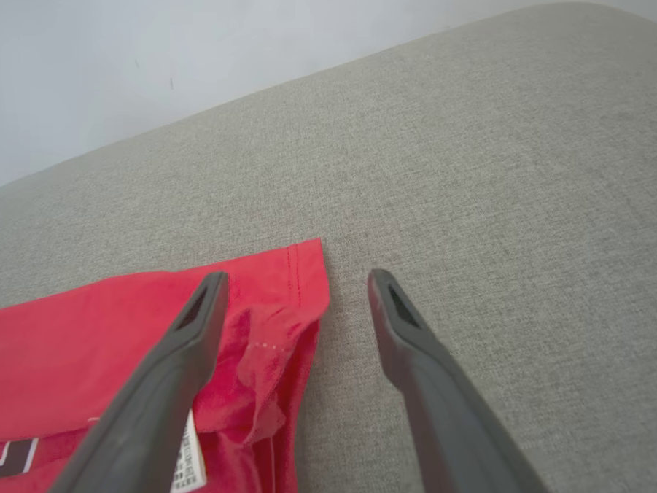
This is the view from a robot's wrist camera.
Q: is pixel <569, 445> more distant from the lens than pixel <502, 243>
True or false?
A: False
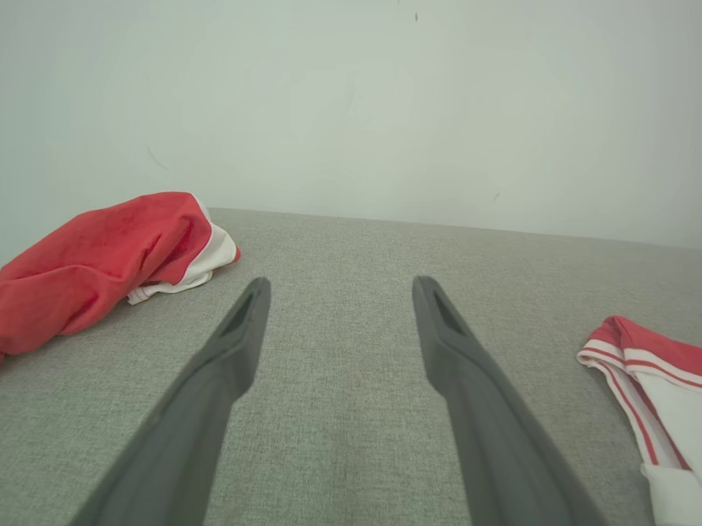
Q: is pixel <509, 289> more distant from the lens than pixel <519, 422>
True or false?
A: True
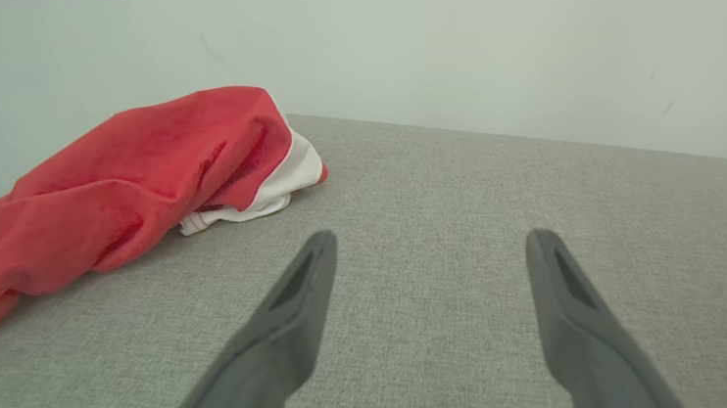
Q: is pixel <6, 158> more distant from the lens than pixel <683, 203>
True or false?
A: True
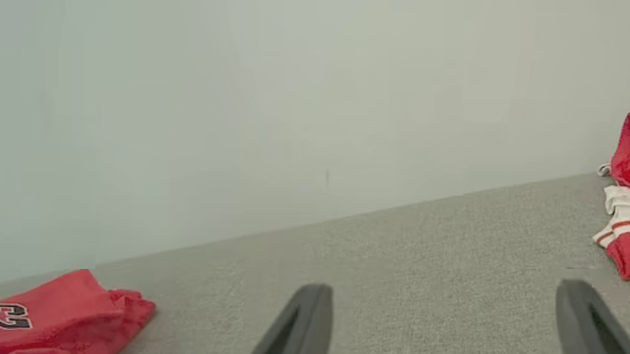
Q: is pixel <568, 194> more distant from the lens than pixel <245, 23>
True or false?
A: False
